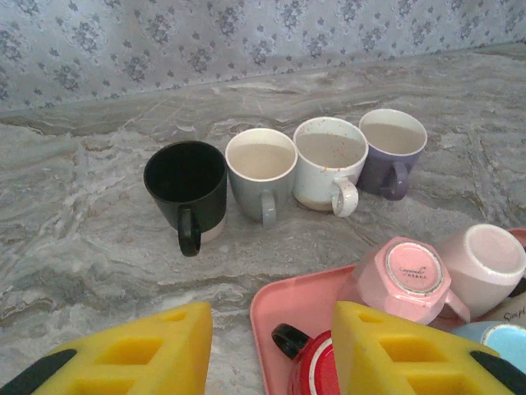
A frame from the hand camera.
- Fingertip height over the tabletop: 26.3 cm
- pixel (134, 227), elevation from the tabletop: 0.0 cm
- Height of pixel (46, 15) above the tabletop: 13.6 cm
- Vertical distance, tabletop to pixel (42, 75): 4.5 cm
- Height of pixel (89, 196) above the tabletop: 0.0 cm
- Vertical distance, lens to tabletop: 35.9 cm
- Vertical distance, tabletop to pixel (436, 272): 11.2 cm
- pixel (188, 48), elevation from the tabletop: 6.0 cm
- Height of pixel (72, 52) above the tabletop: 7.7 cm
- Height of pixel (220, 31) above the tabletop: 8.2 cm
